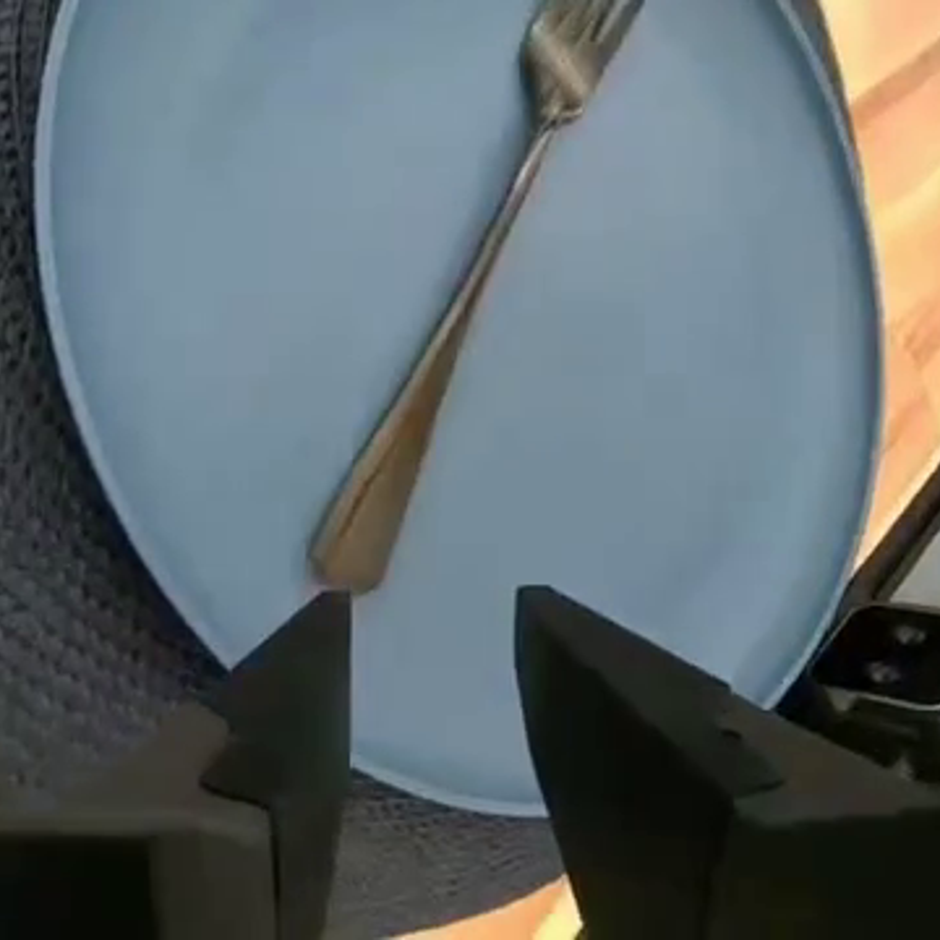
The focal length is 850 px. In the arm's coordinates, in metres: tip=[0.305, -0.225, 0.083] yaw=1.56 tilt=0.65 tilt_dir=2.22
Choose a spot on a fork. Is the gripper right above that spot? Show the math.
Fork: pixel (379, 486)
Going straight down, the gripper lands at: (217, 581)
Error right in the picture ~ 0.043 m
Error up in the picture ~ 0.020 m
Picture right, in the arm's axes = (cos(yaw), sin(yaw)) = (cos(1.56), sin(1.56)) = (0.011, 1.000)
Picture up, in the arm's axes = (-sin(yaw), cos(yaw)) = (-1.000, 0.011)
Move = error right * picture right + error up * picture up = 0.043 * (0.011, 1.000) + 0.020 * (-1.000, 0.011) = (-0.020, 0.043) m
Goal = tip + move = (0.305, -0.225) + (-0.020, 0.043) = (0.285, -0.182) m
Length of the move = sqrt((-0.020)**2 + 0.043**2) = 0.047 m
Lined up (within 0.02 m)? 0.047 >= 0.02, so no
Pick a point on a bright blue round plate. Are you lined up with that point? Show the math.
Bright blue round plate: pixel (280, 134)
Going straight down, the gripper lands at: (217, 581)
Error right in the picture ~ 0.018 m
Error up in the picture ~ 0.101 m
Picture right, in the arm's axes = (cos(yaw), sin(yaw)) = (cos(1.56), sin(1.56)) = (0.011, 1.000)
Picture up, in the arm's axes = (-sin(yaw), cos(yaw)) = (-1.000, 0.011)
Move = error right * picture right + error up * picture up = 0.018 * (0.011, 1.000) + 0.101 * (-1.000, 0.011) = (-0.101, 0.019) m
Goal = tip + move = (0.305, -0.225) + (-0.101, 0.019) = (0.204, -0.206) m
Length of the move = sqrt((-0.101)**2 + 0.019**2) = 0.103 m
Lined up (within 0.02 m)? 0.103 >= 0.02, so no
